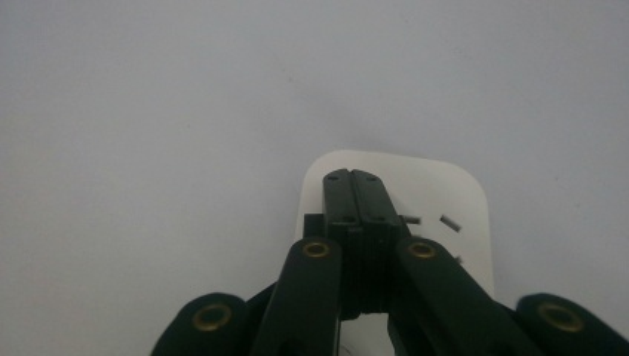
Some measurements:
**Question:** Give me the direct distance from the point at (540, 160) to the strip at (459, 200). Tell me briefly.
**Answer:** roughly 8 centimeters

**Question:** which one closer to camera, the strip at (459, 200) or the point at (620, 252)? Tell me briefly.
**Answer:** Going with the strip at (459, 200).

**Question:** Next, the distance between the point at (620, 230) and the point at (120, 267). Tell me briefly.
**Answer:** Around 22 centimeters, point to point.

